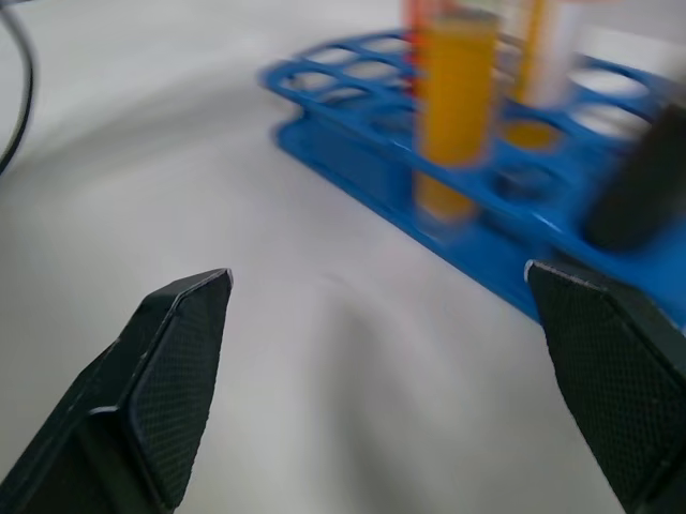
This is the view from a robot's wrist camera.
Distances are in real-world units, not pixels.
Q1. How far apart, point to point, are the spot at pixel (381, 465) and the spot at pixel (584, 242)?
A1. 9.7 centimeters

Q2. please estimate depth for the spot at pixel (381, 465)
A2. 13.2 centimeters

Q3. depth from camera for the spot at pixel (344, 437)
A3. 13.9 centimeters

Q4. Depth to the spot at pixel (195, 392), please.
A4. 7.5 centimeters

